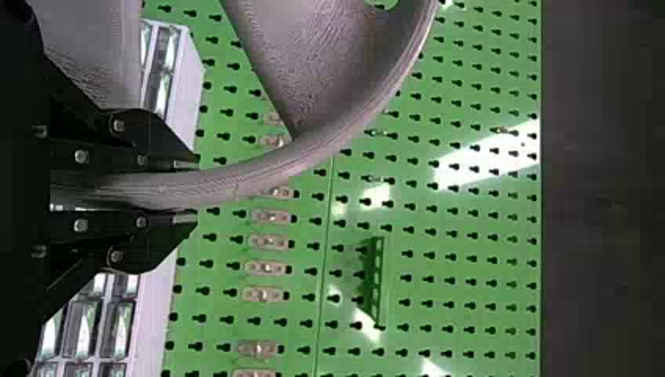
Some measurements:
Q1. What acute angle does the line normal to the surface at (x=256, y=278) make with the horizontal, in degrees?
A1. 90°

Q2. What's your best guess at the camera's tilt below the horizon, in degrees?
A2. 77°

